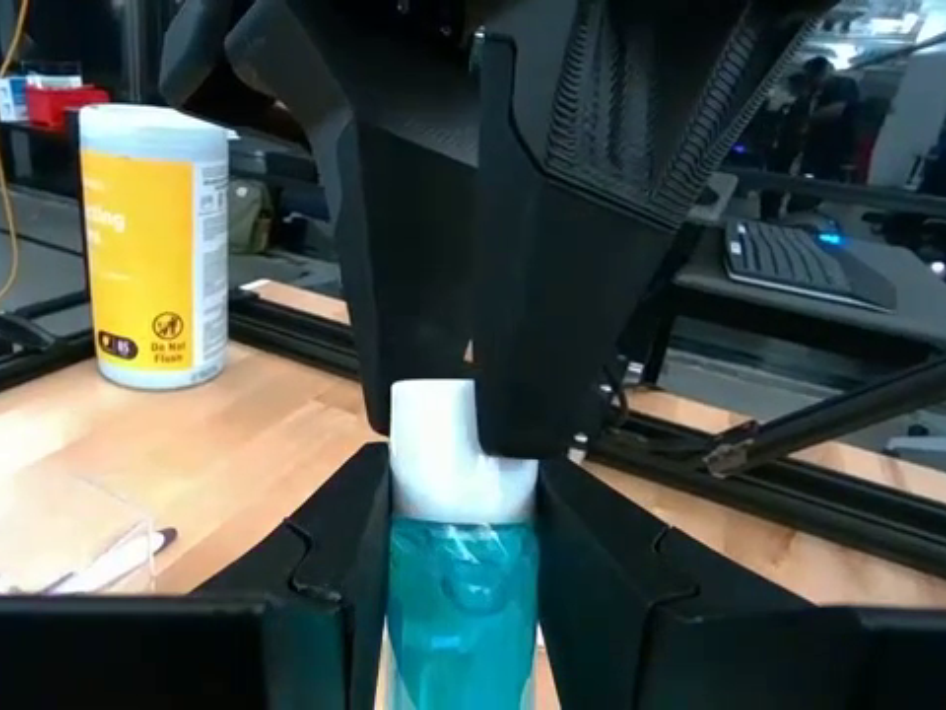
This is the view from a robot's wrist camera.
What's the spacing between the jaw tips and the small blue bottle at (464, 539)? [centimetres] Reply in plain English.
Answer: The separation between the fingertips and the small blue bottle at (464, 539) measures 2 centimetres.
